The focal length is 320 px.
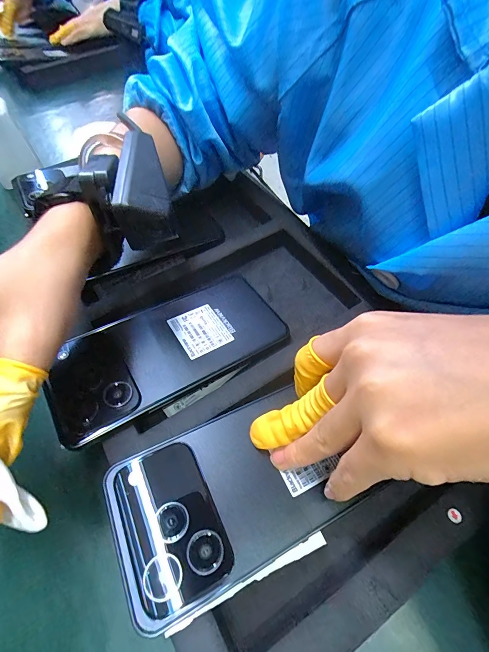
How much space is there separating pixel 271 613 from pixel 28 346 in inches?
6.80

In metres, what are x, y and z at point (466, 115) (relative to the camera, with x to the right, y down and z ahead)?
(0.094, -0.089, 0.134)

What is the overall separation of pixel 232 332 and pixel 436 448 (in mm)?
156

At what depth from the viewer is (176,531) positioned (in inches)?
5.97

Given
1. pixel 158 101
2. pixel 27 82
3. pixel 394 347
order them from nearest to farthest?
pixel 394 347 < pixel 158 101 < pixel 27 82

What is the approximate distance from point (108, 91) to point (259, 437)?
740 mm

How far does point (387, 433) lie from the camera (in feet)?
0.346

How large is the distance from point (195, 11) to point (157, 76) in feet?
0.175

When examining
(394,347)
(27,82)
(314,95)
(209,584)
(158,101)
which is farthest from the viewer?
(27,82)

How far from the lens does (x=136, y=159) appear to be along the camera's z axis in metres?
0.179

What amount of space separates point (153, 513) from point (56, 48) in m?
0.908

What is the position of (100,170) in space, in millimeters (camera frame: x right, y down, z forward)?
(-76, -82, 168)

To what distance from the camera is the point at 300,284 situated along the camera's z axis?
0.277m

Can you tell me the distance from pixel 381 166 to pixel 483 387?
12.6 cm

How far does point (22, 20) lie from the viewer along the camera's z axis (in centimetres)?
77.4

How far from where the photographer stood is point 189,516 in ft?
0.515

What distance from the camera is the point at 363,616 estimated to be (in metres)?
0.143

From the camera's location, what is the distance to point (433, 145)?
0.474 ft

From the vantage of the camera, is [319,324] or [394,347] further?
[319,324]

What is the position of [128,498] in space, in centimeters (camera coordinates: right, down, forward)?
(-5.9, 8.7, 16.1)

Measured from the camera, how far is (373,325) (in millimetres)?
136

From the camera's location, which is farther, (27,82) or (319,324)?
(27,82)

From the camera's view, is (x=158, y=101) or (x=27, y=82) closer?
(x=158, y=101)
